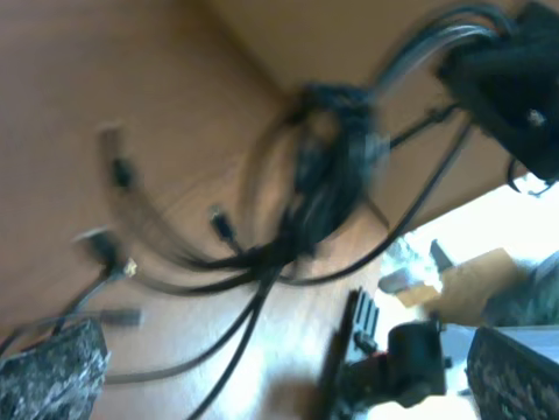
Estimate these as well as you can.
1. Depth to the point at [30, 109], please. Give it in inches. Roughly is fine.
17 inches.
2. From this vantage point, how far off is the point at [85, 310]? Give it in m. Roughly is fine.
0.36 metres.
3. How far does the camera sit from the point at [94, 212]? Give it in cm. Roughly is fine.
42 centimetres.
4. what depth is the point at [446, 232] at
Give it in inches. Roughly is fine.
112 inches.
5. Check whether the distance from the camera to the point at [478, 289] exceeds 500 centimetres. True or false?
False.
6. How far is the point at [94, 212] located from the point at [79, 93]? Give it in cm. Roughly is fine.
17 centimetres.
